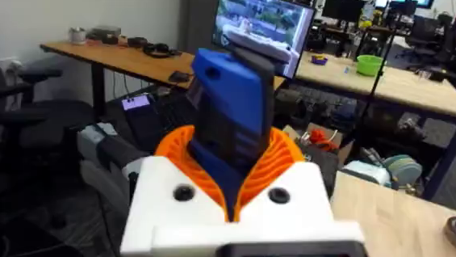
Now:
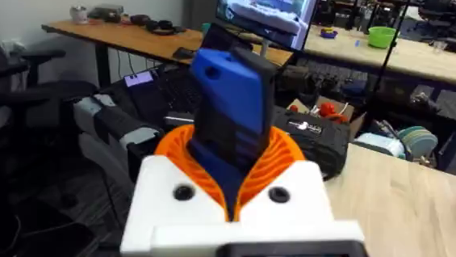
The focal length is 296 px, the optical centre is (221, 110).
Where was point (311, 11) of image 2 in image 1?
[302, 40]
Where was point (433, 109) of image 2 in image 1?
[420, 136]
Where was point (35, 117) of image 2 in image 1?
[30, 136]
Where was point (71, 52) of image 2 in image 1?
[68, 72]
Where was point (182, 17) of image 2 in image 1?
[178, 43]
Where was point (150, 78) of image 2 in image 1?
[147, 102]
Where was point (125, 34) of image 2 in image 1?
[122, 56]
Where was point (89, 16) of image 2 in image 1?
[87, 37]
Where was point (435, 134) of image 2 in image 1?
[419, 163]
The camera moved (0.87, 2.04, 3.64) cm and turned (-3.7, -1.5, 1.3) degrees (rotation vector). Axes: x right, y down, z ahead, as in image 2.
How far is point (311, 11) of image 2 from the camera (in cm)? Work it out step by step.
Same point in image 1: (302, 40)
Lens distortion: small
Corrected for the turn = (302, 40) rotated by (3.7, 1.5, -1.3) degrees = (310, 17)
Shift in y = 17 − 11 = 6 px, too small to triangulate
Depth ≈ 135.1 cm
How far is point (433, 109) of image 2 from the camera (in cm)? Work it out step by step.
Same point in image 1: (420, 136)
Lens distortion: small
Corrected for the turn = (420, 136) rotated by (3.7, 1.5, -1.3) degrees = (431, 112)
Shift in y = 112 − 109 = 3 px, too small to triangulate
Depth ≈ 226.0 cm
